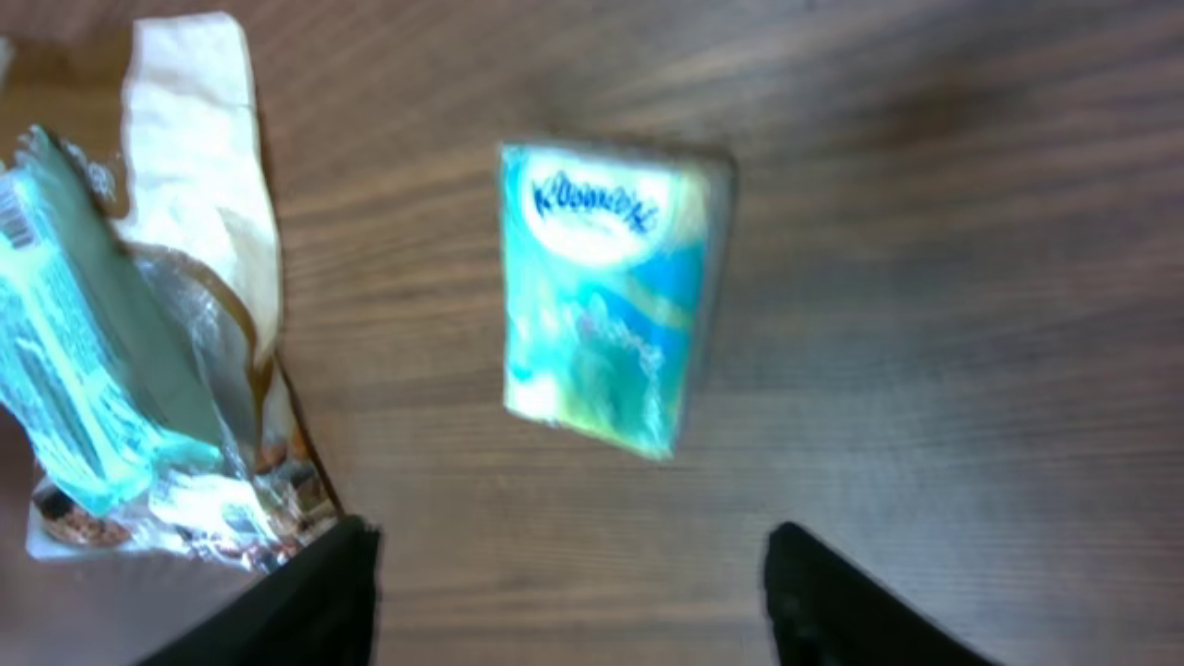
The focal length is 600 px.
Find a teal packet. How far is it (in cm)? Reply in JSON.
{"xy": [615, 211], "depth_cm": 13.2}
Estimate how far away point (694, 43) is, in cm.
13.9
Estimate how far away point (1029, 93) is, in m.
0.12
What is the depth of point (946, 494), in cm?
15.9
